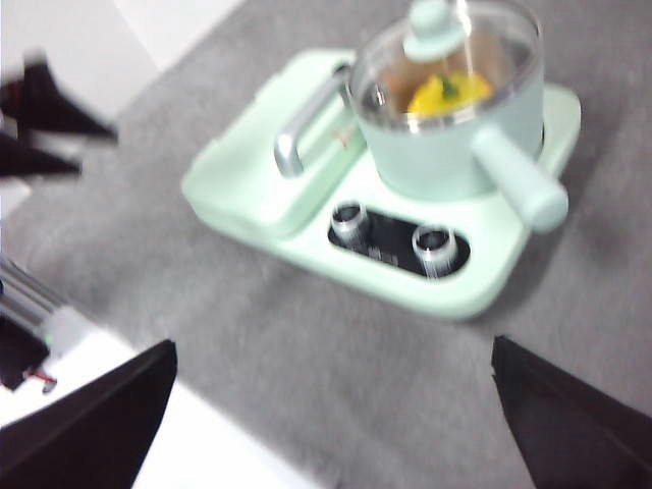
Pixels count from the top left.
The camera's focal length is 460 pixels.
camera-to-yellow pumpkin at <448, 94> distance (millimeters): 388
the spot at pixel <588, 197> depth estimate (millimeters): 419
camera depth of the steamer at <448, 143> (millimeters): 345
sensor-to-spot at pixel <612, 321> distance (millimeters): 345
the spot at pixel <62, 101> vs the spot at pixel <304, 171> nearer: spot at pixel <62, 101>
